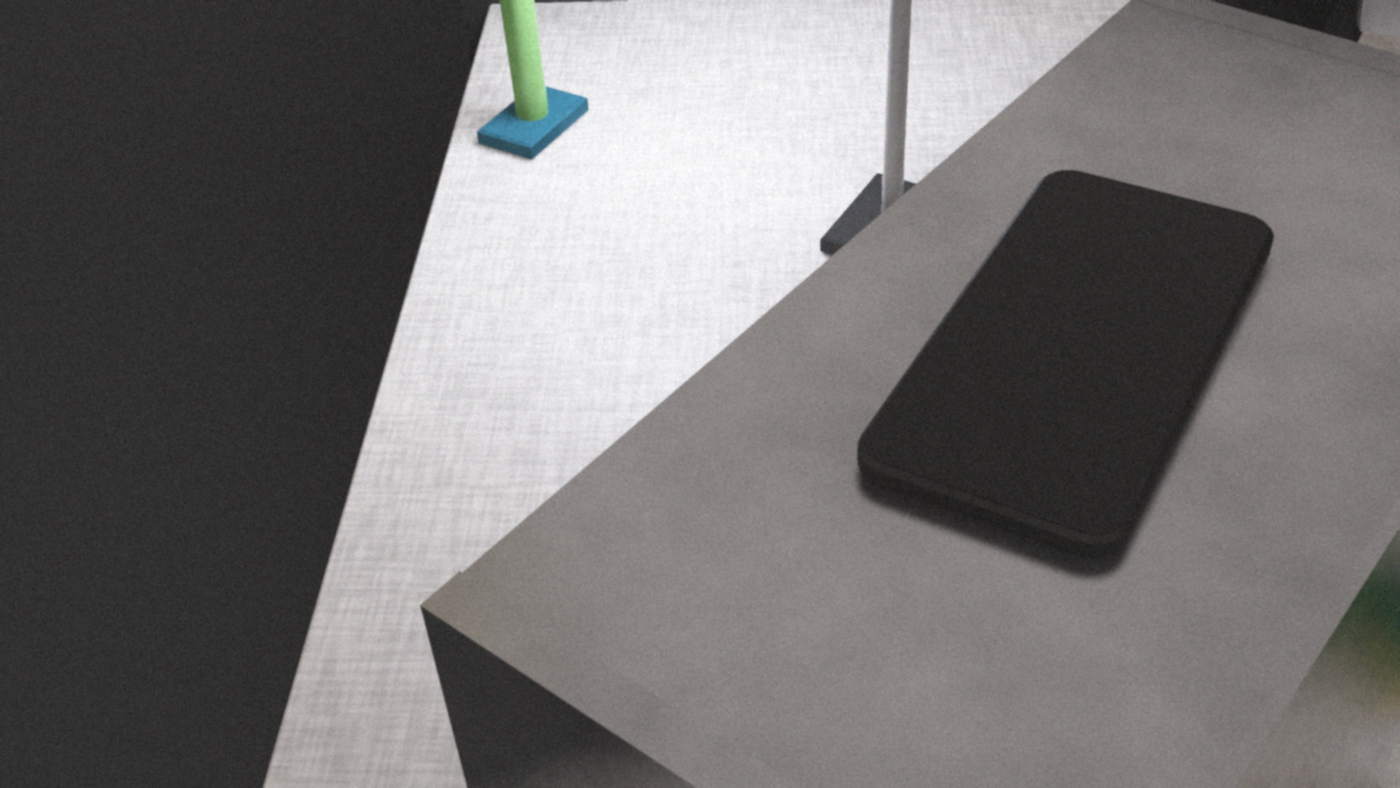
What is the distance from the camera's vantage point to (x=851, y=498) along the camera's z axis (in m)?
0.417

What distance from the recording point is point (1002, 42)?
1336 mm

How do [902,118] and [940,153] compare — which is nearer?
[902,118]

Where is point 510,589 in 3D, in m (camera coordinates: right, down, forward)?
(-0.048, 0.050, 0.399)

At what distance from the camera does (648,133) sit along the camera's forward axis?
1257mm

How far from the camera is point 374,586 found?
0.911m

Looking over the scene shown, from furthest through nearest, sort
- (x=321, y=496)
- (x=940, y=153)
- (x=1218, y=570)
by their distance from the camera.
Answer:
(x=321, y=496) > (x=940, y=153) > (x=1218, y=570)

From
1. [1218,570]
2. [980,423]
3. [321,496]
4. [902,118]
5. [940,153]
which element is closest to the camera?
[1218,570]

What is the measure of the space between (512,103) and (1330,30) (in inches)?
24.86

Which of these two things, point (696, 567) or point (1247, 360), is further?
point (1247, 360)

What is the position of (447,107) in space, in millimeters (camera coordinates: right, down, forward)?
(-409, -465, 2541)

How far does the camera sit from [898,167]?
3.599ft

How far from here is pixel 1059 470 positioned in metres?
0.409

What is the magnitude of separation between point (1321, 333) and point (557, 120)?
0.871 metres

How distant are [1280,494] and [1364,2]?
34.15 inches

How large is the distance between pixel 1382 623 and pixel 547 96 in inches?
36.65

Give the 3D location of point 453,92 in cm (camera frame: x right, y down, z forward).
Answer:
(-40.5, -49.5, 257.5)

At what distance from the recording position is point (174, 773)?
1.601 metres

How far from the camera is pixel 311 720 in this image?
842mm

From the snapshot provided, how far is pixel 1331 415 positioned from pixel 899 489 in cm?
12.4

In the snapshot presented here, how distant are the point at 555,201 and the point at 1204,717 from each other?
0.891m

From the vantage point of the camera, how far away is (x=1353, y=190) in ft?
1.668

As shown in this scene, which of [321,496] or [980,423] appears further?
[321,496]
